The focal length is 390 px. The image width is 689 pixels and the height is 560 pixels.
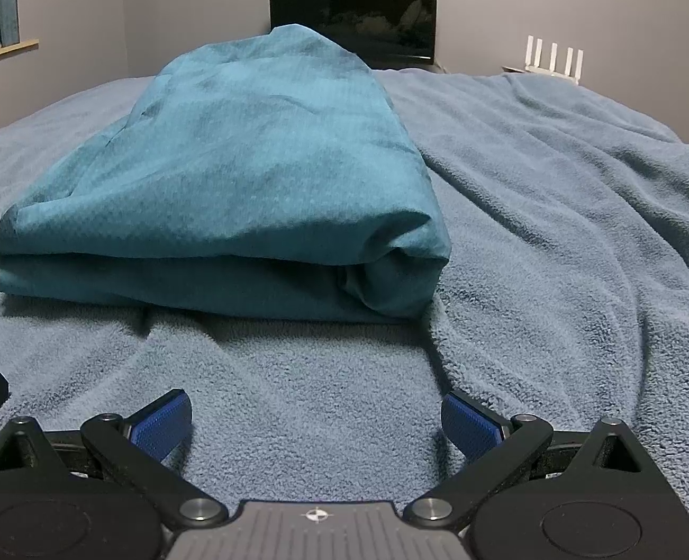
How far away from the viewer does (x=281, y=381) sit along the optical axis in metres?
0.178

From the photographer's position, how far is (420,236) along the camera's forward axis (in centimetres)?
17.5

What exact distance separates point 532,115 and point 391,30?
4.103 ft

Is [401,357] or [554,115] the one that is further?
[554,115]

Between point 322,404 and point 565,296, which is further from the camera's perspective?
point 565,296

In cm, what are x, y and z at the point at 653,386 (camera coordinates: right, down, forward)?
(16.8, 5.3, 16.0)

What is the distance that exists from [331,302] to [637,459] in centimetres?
15.7

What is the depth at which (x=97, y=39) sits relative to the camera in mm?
1689

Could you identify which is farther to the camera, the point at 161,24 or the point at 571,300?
the point at 161,24

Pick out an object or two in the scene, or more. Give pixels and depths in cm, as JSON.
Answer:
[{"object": "white router", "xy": [552, 55], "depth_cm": 149.7}, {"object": "dark monitor", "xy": [354, 13], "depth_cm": 153.3}]

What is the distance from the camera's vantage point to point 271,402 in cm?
16.7

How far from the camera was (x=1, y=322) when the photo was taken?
0.195 metres

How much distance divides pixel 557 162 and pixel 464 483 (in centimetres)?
50.2

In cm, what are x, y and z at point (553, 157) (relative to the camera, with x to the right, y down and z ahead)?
(28.1, -16.6, 46.3)

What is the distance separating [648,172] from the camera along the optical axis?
40.2cm

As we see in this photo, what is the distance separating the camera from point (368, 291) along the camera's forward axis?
0.194 metres

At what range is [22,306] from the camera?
0.679ft

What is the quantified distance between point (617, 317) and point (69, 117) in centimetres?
94.4
